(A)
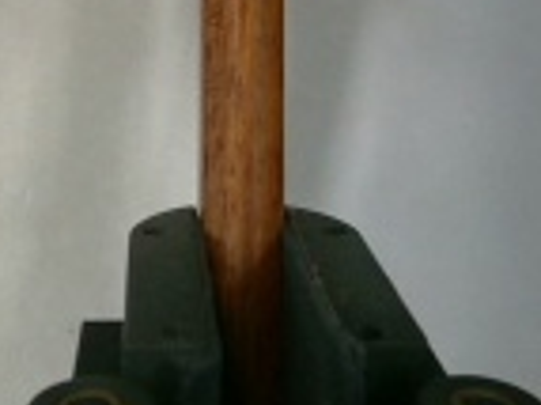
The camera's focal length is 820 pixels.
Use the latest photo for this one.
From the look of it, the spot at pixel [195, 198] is fifteen centimetres from the camera.
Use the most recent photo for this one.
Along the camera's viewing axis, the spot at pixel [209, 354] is seven centimetres out.
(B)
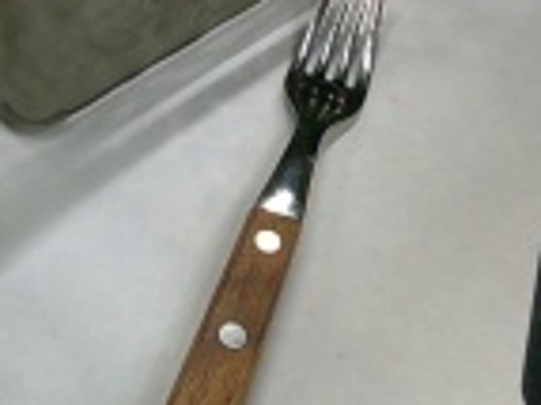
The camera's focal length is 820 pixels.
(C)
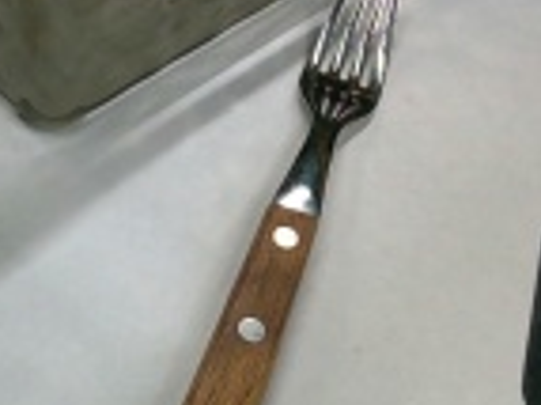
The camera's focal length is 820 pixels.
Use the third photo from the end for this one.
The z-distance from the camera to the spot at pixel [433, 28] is sixteen centimetres.
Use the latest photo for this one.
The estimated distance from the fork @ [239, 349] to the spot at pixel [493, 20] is seventeen centimetres.
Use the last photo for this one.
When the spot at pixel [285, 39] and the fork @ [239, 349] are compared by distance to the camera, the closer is the fork @ [239, 349].
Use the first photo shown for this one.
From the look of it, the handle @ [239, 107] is nine centimetres from the camera.
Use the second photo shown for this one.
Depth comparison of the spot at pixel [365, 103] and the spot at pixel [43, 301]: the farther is the spot at pixel [365, 103].
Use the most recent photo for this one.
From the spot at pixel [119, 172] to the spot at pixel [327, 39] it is nine centimetres.
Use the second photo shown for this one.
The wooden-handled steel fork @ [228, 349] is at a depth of seventeen centimetres.
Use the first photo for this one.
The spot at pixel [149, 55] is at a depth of fifteen centimetres.
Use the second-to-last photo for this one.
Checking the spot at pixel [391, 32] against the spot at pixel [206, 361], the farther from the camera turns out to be the spot at pixel [391, 32].
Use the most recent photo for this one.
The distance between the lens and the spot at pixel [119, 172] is twenty-one centimetres.
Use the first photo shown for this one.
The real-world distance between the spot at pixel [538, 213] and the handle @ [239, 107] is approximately nine centimetres.
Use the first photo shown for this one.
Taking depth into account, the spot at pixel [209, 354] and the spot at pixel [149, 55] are nine centimetres apart.
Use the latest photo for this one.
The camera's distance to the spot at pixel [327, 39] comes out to twenty-six centimetres.
